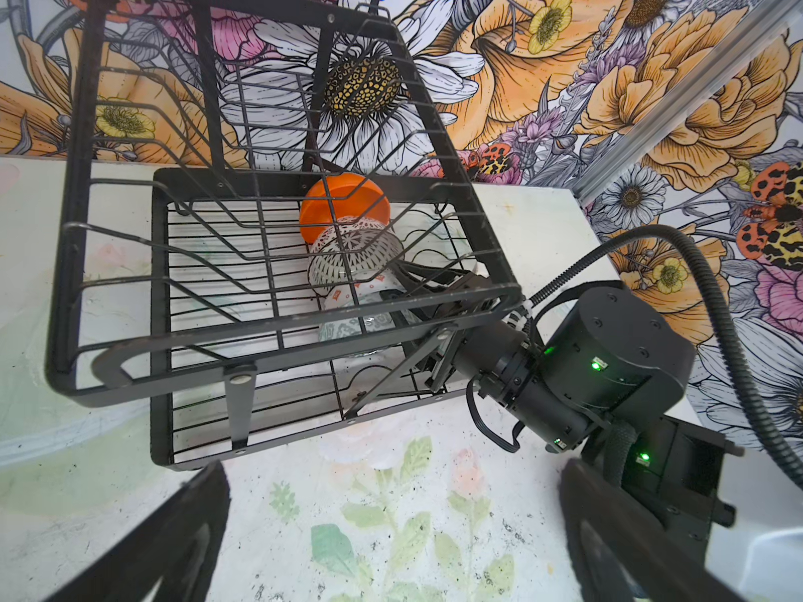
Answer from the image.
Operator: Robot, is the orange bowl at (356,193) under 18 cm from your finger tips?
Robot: no
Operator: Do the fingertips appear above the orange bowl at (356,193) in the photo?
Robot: no
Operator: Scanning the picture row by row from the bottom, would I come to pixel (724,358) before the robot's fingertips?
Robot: no
